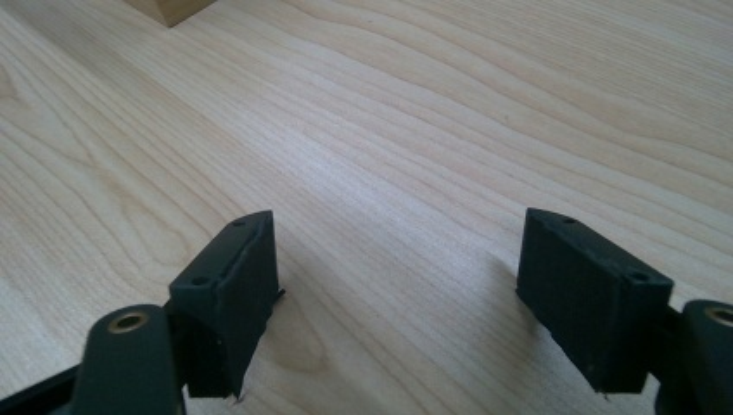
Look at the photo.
Q1. From the camera's point of view, which is nearer: the spot at (x=355, y=146) or the spot at (x=251, y=336)?
A1. spot at (x=251, y=336)

Q2. The spot at (x=298, y=99) is less than 0.3 m from camera, true? (yes/no)
A2. Yes.

Q3. Is the gap between the camera and the spot at (x=391, y=306) smaller than 0.05 m? (yes/no)
A3. No.

